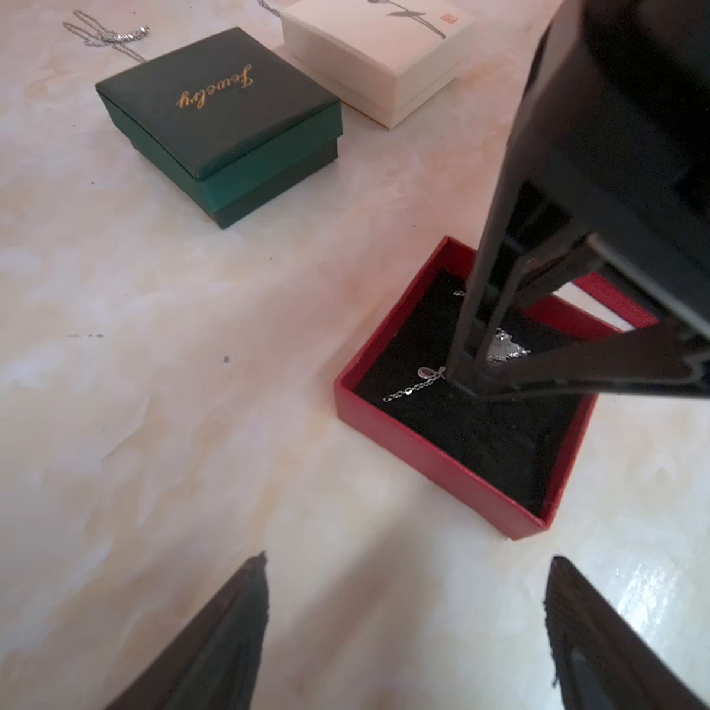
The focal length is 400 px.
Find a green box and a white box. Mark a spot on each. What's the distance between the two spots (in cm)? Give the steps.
Green box: at (229, 119), depth ≈ 18.7 cm
White box: at (383, 52), depth ≈ 22.7 cm
Difference in the image plane ≈ 9.0 cm
Depth difference = 22.7 − 18.7 = 4.0 cm
Total distance = √(difference in the image plane² + depth difference²) = √(9.0² + 4.0²) = 9.8 cm
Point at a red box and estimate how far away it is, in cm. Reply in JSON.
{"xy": [426, 452], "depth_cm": 13.4}
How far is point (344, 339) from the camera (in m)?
0.179
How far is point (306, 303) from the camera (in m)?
0.186
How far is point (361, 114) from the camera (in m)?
0.255
